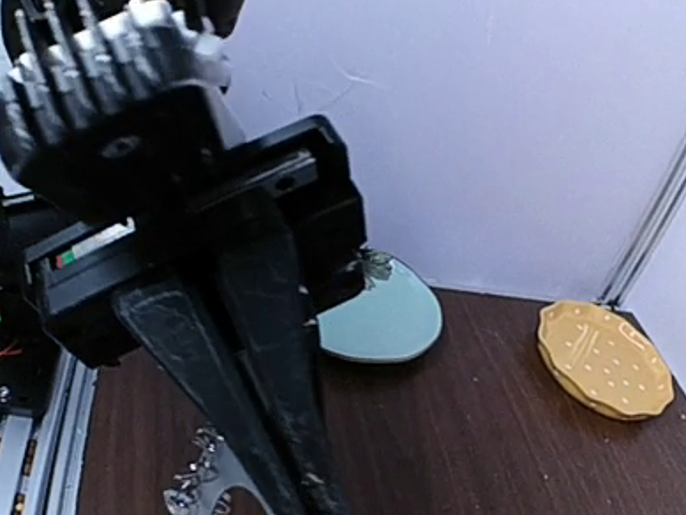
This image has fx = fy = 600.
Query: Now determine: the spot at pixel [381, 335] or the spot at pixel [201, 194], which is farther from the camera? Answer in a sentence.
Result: The spot at pixel [381, 335], it's more distant.
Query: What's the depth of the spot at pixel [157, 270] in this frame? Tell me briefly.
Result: Looks like 14.7 centimetres.
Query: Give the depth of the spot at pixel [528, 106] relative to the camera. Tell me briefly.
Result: Estimated at 67.8 centimetres.
